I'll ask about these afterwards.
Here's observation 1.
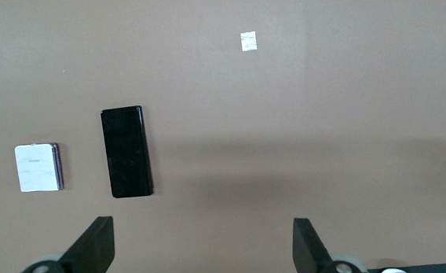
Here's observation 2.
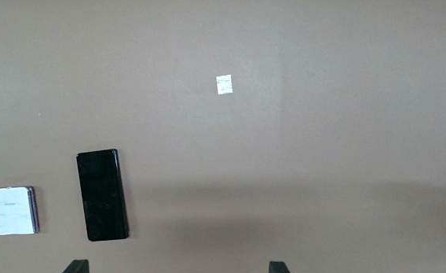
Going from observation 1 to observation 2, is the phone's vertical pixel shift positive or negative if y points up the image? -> negative
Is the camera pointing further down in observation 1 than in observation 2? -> yes
